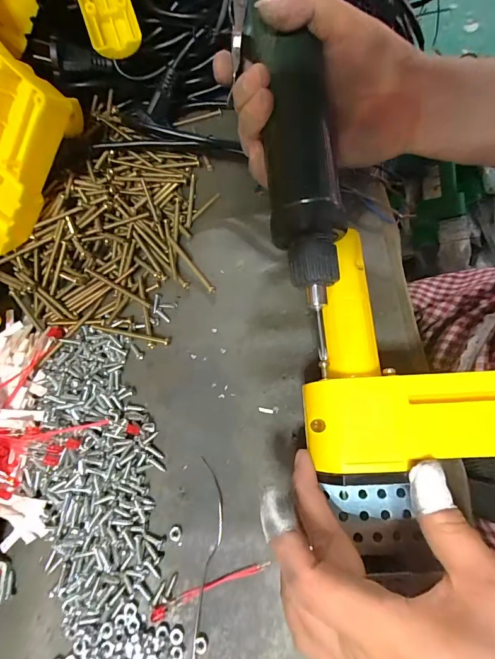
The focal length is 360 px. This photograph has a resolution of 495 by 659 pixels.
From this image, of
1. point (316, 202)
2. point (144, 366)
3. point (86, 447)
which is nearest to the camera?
point (316, 202)

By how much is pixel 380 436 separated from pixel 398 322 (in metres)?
0.10

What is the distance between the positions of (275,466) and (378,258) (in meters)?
0.17

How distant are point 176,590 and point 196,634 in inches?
0.93

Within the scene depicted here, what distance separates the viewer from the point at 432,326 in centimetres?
36.7

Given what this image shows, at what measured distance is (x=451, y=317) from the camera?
0.37 metres

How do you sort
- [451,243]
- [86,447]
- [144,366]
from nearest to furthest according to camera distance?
[86,447]
[144,366]
[451,243]

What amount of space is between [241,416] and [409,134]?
203 mm

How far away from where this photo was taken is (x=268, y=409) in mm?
241

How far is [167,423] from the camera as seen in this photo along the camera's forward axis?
241 millimetres

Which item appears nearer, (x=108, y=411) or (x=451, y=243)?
(x=108, y=411)

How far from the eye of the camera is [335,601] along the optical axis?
0.14 metres

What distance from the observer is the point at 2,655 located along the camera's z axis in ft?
0.66

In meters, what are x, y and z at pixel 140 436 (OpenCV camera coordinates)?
(-0.070, 0.070, 0.235)

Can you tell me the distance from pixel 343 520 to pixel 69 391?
186 mm

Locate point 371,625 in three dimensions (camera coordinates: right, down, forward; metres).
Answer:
(0.046, 0.110, 0.136)

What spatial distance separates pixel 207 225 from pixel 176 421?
0.521 feet

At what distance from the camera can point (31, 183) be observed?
233 millimetres

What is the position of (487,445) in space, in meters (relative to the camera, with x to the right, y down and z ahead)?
(0.118, 0.057, 0.180)

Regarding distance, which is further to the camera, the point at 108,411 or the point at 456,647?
the point at 108,411

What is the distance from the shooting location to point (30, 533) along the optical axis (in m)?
0.22

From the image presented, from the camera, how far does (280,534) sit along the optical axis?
157mm

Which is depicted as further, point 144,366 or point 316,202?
point 144,366
